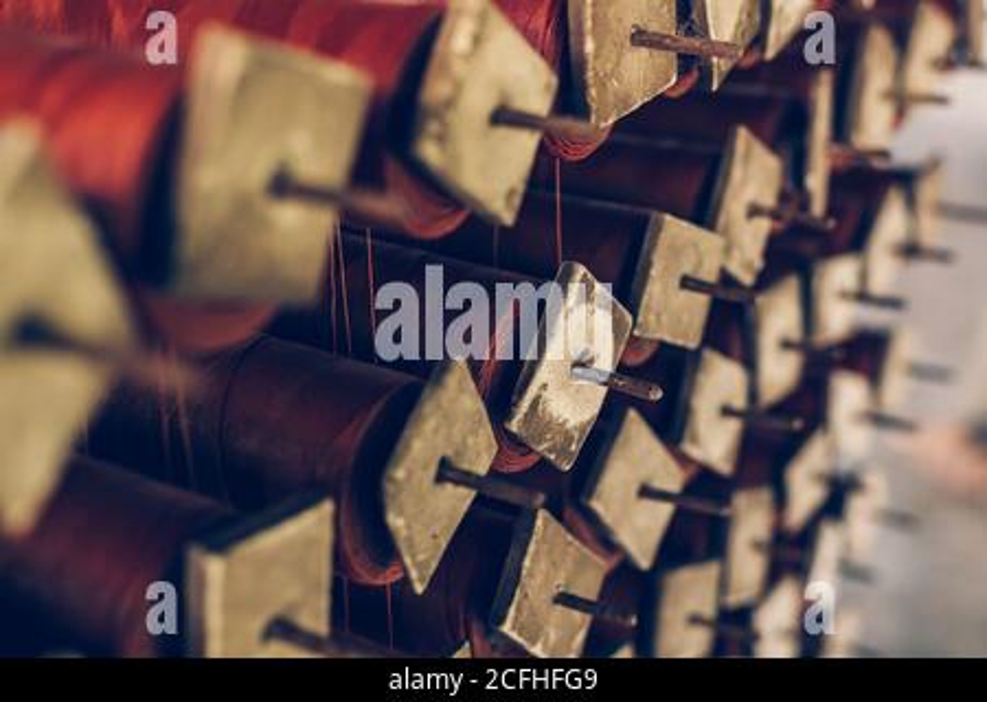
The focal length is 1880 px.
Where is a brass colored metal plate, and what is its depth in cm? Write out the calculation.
Position in the image: (246, 159)
Edge pixels: (237, 299), (279, 44)
Apparent span = √((279 - 237)² + (299 - 44)²) = 258 px
True span ≈ 6.7 cm
Depth = focal length · true span / apparent span = 1880 · 6.7 / 258 = 48.8 cm
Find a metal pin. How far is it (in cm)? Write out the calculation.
Position in the image: (112, 358)
Edge pixels: (16, 332), (194, 382)
Apparent span = √((194 - 16)² + (382 - 332)²) = 185 px
True span ≈ 4.7 cm
Depth = focal length · true span / apparent span = 1880 · 4.7 / 185 = 47.8 cm
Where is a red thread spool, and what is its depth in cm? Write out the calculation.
Position in the image: (275, 439)
Edge pixels: (108, 404), (384, 461)
Apparent span = √((384 - 108)² + (461 - 404)²) = 282 px
True span ≈ 9.9 cm
Depth = focal length · true span / apparent span = 1880 · 9.9 / 282 = 66.0 cm
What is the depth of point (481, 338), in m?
0.676
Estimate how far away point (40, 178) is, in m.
0.455
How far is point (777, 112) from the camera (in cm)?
87.6
